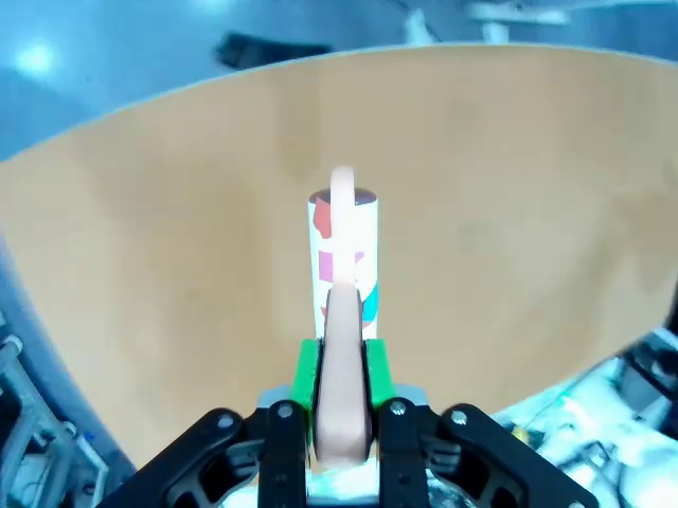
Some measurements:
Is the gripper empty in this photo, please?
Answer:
No, it's holding something.
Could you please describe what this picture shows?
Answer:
A black gripper with green fingertips holds a long, pale pinkish object over a tan, curved-edged table, with a white cylinder covered in colourful patches just beyond it.
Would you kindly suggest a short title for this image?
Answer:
Gripper Holding a Pale Object
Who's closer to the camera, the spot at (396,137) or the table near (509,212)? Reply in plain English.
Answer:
It's the spot at (396,137).
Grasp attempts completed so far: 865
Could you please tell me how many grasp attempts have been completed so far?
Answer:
So far, 865 grasp attempts have been completed.
